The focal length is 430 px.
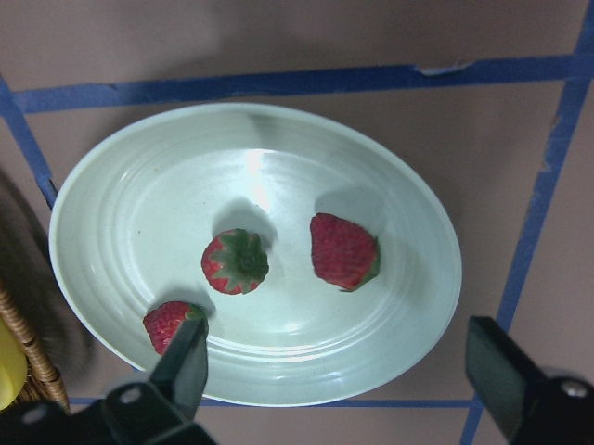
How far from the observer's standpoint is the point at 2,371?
0.798ft

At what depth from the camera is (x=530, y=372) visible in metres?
0.11

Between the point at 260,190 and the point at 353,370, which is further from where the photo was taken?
the point at 353,370

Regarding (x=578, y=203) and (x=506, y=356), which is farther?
(x=578, y=203)

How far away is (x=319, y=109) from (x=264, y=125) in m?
0.03

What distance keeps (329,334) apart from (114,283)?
4.84 inches

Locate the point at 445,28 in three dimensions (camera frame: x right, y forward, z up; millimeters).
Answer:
(52, 159, 71)

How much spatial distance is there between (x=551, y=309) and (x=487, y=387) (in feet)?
0.48

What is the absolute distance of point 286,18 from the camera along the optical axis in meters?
0.16

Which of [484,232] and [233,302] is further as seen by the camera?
[233,302]

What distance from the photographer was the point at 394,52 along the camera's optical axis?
0.539ft

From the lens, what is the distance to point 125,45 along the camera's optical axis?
0.17 metres

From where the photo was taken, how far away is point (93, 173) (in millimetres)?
180

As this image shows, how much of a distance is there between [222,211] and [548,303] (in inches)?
7.32

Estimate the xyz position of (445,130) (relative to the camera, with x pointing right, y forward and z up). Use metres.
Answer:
(0.059, 0.183, 0.038)

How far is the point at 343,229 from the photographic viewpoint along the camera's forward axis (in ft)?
0.67

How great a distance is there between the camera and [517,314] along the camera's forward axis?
0.25 meters

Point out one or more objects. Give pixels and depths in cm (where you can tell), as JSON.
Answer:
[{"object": "strawberries", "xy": [170, 323]}, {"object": "plate", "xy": [131, 203], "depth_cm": 20.3}]
